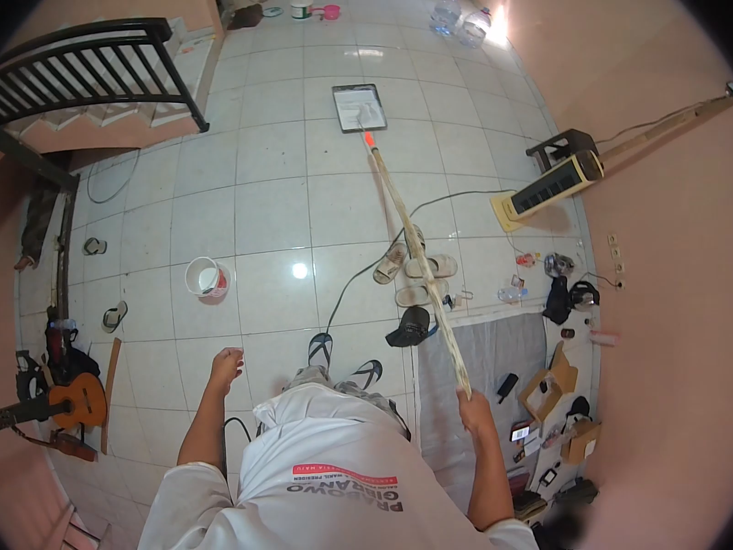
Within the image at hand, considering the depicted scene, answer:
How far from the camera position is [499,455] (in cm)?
41.5

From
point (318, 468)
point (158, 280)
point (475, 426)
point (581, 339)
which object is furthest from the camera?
point (581, 339)

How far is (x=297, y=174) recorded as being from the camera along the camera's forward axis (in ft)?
4.70

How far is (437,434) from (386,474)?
130.1 cm

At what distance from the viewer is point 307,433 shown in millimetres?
378

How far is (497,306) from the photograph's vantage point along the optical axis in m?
1.50

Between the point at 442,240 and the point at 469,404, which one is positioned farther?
the point at 442,240

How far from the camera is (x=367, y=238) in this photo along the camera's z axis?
56.67 inches

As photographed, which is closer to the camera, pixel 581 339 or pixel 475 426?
pixel 475 426

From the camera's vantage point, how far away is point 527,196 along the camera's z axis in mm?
1338

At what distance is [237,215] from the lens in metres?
1.36

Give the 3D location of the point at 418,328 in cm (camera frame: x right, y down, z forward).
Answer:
(26.2, 26.8, 139.2)

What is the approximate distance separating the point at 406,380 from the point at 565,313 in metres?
1.20

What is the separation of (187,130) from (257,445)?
5.808 ft

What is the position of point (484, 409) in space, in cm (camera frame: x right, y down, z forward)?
(25.1, 27.8, 50.7)

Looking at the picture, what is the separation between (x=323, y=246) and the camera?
1412mm

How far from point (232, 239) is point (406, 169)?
3.337 feet

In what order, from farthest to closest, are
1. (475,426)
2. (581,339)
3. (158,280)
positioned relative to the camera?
(581,339), (158,280), (475,426)

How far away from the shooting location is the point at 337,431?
0.39 metres

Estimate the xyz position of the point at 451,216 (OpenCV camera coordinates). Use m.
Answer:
(0.489, -0.340, 1.551)

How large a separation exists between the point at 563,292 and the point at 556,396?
702 millimetres

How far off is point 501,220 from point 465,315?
637mm

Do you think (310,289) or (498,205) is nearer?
(310,289)
